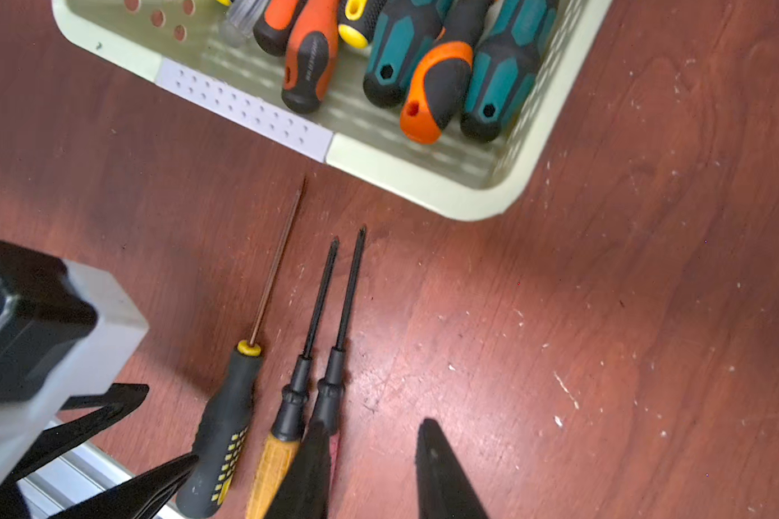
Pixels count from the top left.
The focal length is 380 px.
Prompt: From fingertips to the black-and-yellow screwdriver at (228, 413), what's the distance?
1. 0.290 m 2. 0.081 m 3. 0.153 m
Response: 3.

